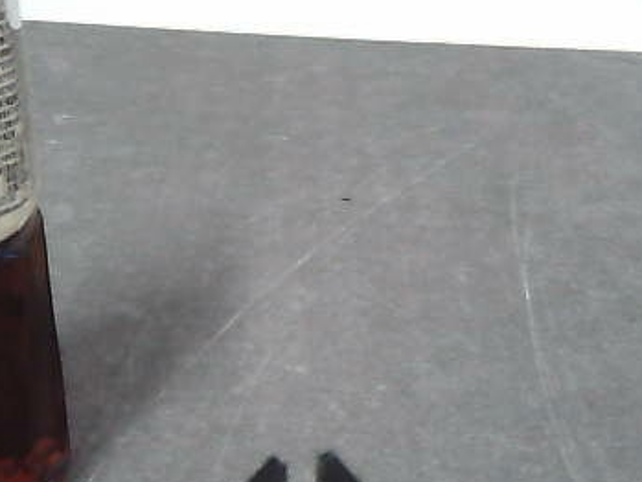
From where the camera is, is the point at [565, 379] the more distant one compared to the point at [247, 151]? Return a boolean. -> False
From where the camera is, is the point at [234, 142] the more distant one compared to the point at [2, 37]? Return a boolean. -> True
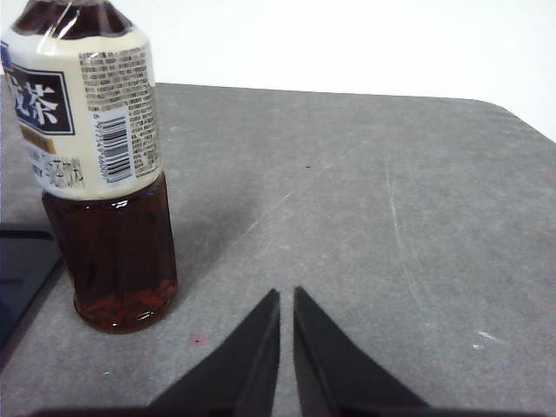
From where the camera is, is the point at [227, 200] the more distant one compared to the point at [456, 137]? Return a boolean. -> False
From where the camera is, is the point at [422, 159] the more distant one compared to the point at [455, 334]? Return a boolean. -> True
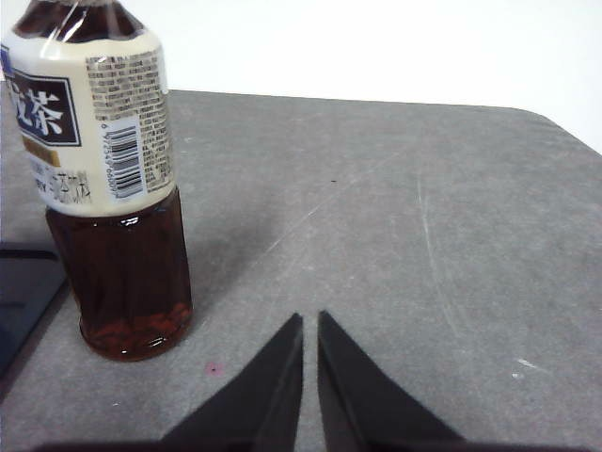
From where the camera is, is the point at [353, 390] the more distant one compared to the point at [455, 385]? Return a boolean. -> False
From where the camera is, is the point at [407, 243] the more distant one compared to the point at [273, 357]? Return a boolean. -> True
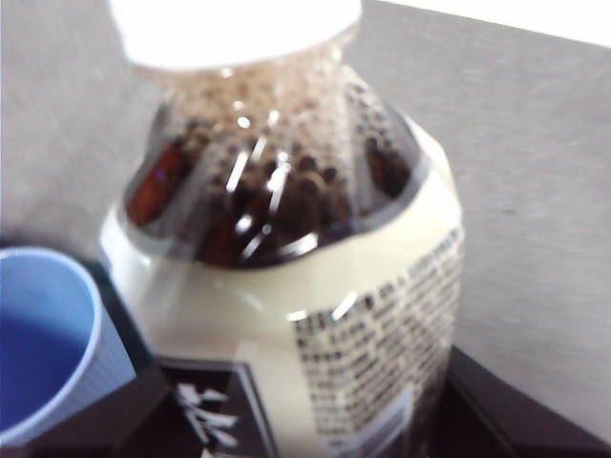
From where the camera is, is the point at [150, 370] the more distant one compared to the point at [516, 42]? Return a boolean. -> False
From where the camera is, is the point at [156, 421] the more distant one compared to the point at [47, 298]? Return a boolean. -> False
